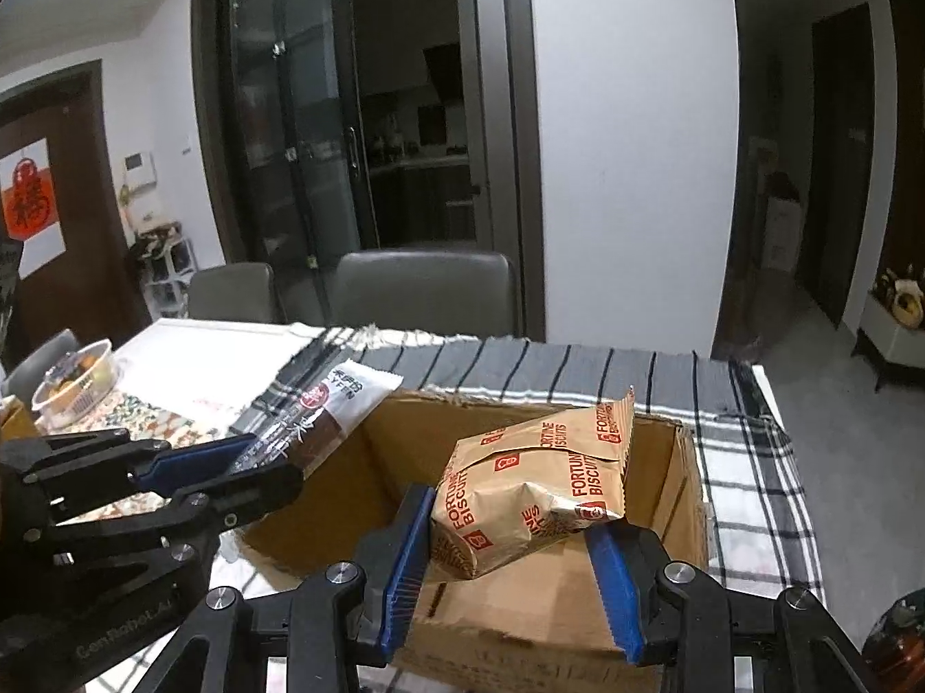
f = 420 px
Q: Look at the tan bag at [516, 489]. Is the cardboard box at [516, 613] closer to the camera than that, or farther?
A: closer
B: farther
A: B
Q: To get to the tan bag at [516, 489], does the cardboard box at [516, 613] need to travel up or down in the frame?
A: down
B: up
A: B
